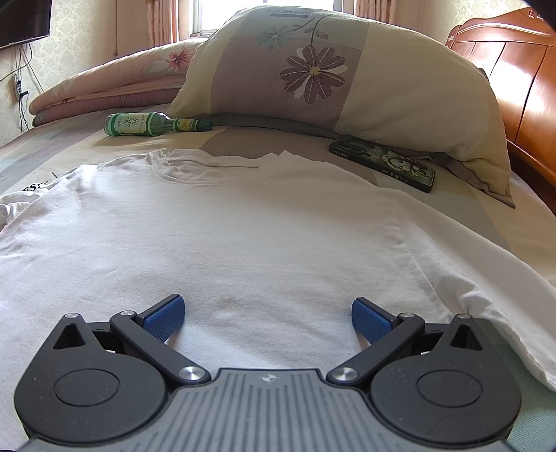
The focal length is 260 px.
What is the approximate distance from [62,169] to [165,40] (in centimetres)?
234.4

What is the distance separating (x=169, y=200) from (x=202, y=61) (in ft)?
1.16

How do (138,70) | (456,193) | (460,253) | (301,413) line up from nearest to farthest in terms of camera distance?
1. (301,413)
2. (460,253)
3. (456,193)
4. (138,70)

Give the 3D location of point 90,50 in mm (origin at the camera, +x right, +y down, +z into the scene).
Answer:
(-1575, -1663, 1406)

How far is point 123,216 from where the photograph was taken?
0.22 m

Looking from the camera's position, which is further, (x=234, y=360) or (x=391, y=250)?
(x=391, y=250)

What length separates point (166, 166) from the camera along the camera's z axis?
301mm

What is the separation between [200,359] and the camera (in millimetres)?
120

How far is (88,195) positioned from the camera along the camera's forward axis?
25.4cm

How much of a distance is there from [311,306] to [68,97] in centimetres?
122.6

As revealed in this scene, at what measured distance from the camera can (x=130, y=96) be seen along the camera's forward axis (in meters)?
0.69

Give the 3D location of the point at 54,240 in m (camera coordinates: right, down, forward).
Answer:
(-0.209, 0.002, 0.189)

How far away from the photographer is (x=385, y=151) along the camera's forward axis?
13.99 inches

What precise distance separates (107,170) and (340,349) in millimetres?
359

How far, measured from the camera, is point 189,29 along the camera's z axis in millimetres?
1826

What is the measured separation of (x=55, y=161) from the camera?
14.09 inches

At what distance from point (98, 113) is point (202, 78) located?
23.01 inches

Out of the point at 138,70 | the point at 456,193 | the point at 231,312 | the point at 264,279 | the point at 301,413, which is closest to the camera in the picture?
the point at 301,413

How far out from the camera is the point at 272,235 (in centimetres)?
19.9

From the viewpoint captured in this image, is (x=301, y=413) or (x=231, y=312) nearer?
(x=301, y=413)

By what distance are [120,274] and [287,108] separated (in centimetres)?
36.3

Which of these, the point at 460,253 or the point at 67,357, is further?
the point at 460,253

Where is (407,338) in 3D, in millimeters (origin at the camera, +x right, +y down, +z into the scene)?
(46, 33, 72)
